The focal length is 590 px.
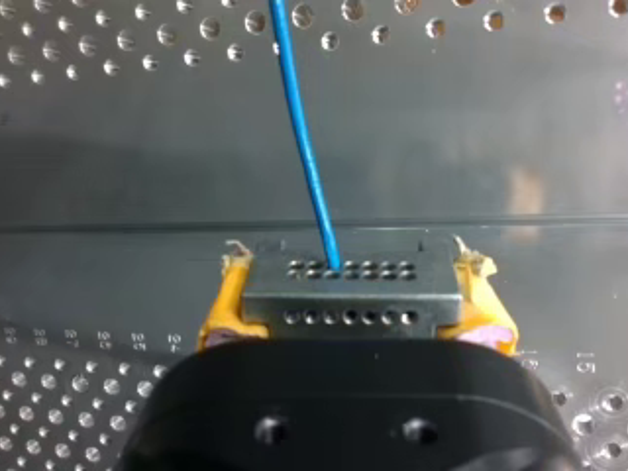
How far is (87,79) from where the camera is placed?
296mm

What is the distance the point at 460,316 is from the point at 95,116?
24.0 centimetres

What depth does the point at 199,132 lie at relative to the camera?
0.915ft

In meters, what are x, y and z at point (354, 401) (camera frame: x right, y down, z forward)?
(0.005, 0.022, 0.077)

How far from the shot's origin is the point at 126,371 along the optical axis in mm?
324

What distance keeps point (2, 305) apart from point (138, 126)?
140mm

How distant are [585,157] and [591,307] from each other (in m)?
0.059

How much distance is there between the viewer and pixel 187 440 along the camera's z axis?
0.237 feet

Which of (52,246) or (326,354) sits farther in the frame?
(52,246)

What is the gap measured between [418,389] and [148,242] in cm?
24.4

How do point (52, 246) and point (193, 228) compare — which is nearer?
point (193, 228)

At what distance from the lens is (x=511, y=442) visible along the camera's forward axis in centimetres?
7.0

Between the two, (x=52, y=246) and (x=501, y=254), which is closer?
(x=501, y=254)

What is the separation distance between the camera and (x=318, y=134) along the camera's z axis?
25.8 centimetres

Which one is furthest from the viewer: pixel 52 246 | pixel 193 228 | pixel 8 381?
pixel 8 381

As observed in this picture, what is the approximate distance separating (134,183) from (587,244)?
209 mm

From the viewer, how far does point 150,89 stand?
0.284 meters

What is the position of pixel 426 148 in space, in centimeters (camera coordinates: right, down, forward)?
(4.6, -3.6, 24.2)

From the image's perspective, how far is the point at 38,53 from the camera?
30.3 cm

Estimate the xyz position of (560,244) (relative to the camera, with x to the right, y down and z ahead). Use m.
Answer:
(0.098, 0.003, 0.229)

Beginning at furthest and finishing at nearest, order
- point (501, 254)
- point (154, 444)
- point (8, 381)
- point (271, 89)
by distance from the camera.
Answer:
point (8, 381)
point (271, 89)
point (501, 254)
point (154, 444)

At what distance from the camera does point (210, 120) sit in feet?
0.904

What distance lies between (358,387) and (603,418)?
0.199 meters
